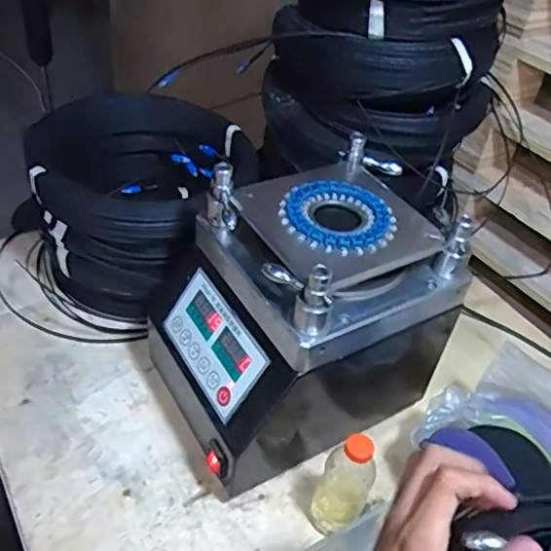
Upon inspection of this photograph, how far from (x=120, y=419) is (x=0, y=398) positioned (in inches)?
5.80

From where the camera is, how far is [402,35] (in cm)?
78.5

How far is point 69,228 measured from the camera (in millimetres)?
761

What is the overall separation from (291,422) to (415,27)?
536 mm

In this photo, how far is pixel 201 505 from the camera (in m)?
0.65

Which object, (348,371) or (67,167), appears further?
(67,167)

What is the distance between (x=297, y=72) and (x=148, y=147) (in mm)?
268

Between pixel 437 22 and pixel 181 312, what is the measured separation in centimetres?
50.3

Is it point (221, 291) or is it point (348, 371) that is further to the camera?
point (348, 371)

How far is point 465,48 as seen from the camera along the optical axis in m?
0.80

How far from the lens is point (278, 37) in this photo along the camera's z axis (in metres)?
0.84

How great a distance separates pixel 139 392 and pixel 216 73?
0.78m

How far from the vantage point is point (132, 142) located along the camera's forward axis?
36.98 inches

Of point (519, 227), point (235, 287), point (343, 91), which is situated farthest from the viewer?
point (519, 227)

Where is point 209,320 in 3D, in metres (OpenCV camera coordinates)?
(-0.071, 0.049, 0.637)

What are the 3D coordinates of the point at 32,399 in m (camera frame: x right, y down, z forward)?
(-0.299, 0.153, 0.727)

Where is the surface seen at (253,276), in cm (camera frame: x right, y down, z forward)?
(-2.2, 0.1, 58.7)

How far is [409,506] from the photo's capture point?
366 millimetres

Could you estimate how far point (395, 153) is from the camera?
87.3 centimetres

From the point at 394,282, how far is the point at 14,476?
46.6cm

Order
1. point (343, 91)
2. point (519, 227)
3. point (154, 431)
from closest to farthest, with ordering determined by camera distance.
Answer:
point (154, 431) → point (343, 91) → point (519, 227)

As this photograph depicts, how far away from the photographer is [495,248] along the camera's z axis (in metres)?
1.07

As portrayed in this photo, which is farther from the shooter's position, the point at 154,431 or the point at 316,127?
the point at 316,127
